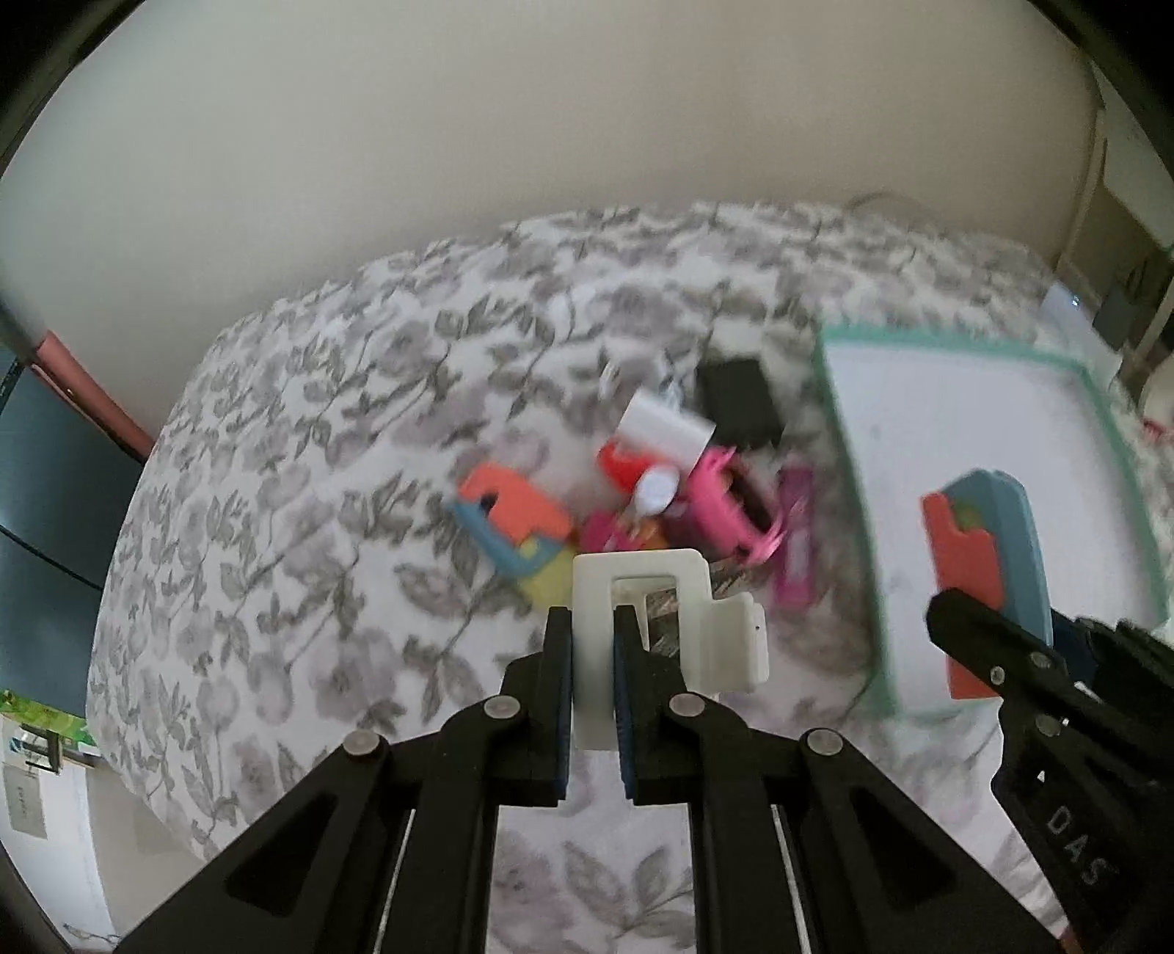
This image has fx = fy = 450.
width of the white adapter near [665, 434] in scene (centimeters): 2.7
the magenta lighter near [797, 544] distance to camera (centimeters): 21.5
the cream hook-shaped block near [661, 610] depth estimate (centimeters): 11.3
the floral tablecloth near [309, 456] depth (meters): 0.340
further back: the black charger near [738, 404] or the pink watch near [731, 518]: black charger
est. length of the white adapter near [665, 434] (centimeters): 4.2
